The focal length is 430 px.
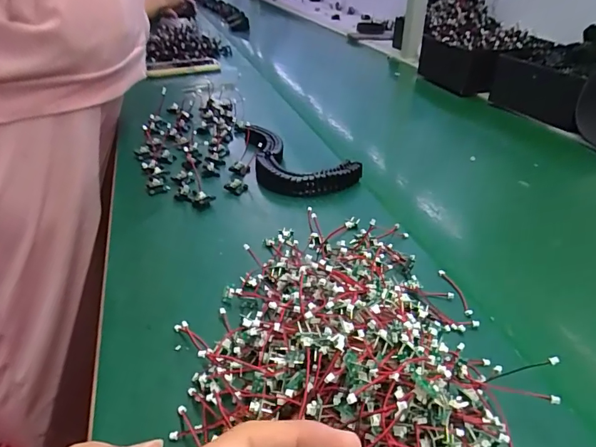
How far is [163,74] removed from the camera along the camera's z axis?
101.7 centimetres

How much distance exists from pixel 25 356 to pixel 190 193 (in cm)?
40.5

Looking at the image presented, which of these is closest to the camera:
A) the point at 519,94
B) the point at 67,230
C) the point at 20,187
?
the point at 20,187

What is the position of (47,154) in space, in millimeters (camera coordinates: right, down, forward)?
(-308, -84, 534)

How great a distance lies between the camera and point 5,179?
20.26 inches

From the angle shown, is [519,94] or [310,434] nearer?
[310,434]

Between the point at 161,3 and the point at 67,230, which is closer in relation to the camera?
the point at 67,230

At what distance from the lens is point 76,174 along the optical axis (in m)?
0.574

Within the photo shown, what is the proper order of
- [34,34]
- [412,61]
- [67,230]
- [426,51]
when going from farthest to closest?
1. [412,61]
2. [426,51]
3. [67,230]
4. [34,34]

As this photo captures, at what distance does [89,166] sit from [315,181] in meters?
0.310

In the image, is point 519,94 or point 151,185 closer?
point 151,185

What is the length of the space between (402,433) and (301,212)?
0.284 metres

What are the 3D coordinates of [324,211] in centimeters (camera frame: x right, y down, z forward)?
(3.2, -1.5, 52.0)

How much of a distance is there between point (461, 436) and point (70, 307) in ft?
2.034

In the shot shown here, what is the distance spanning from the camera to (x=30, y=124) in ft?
1.644

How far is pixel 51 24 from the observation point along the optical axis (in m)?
0.453

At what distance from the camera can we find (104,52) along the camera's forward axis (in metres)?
0.501

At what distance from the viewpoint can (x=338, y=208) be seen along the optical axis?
1.726ft

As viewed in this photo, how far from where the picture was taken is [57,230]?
621 mm

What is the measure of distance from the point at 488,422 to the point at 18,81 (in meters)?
0.542

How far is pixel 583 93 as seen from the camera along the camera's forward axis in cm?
70.9

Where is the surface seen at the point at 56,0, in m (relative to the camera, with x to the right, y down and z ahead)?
(-0.248, -0.229, 0.446)

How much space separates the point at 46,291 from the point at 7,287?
2.33 inches
